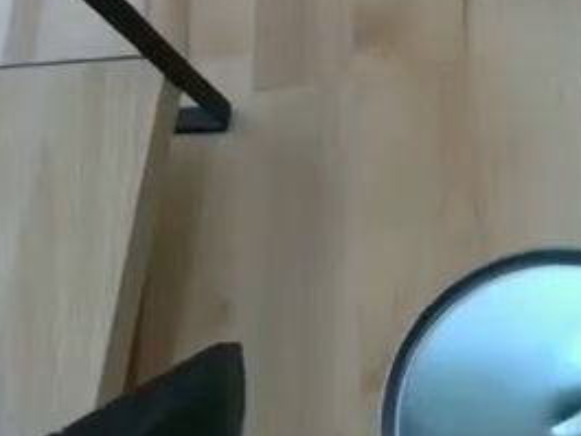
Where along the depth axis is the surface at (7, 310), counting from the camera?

9.9 inches.

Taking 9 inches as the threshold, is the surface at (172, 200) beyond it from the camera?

Yep.

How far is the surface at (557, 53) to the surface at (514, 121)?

1.2 inches.

